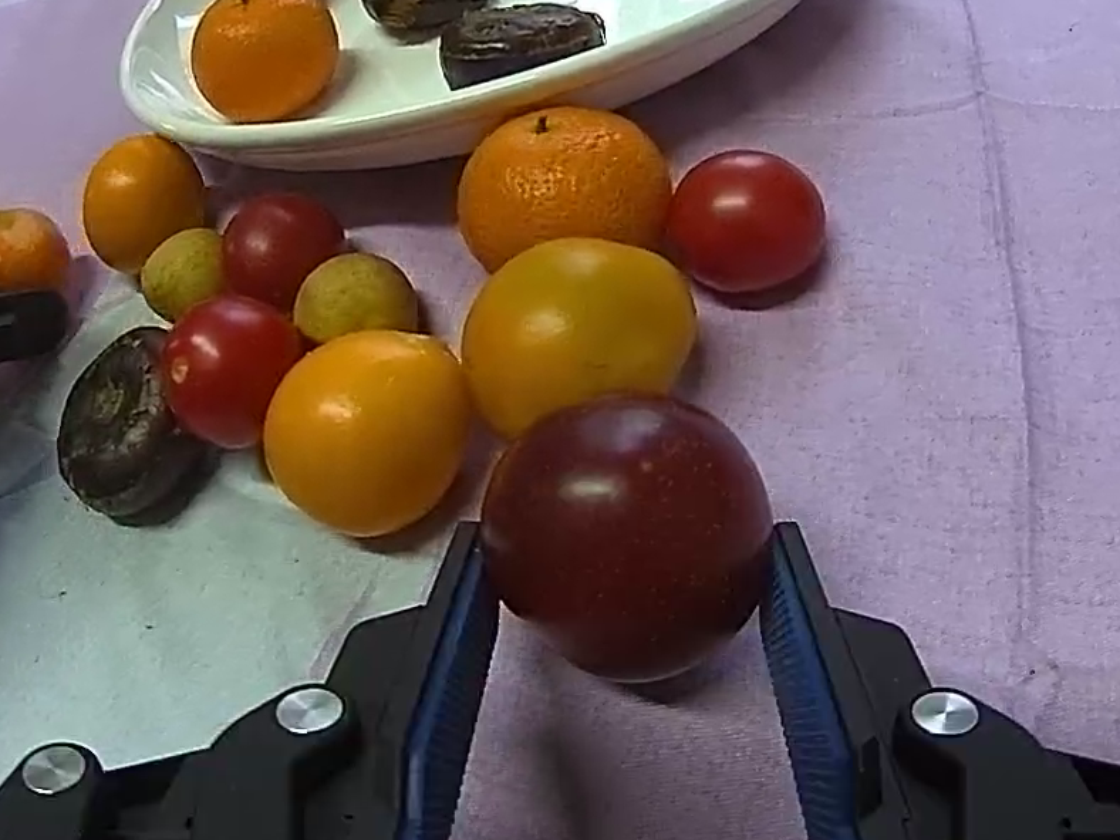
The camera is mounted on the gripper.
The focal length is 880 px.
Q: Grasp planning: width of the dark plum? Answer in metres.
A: Approximately 0.037m
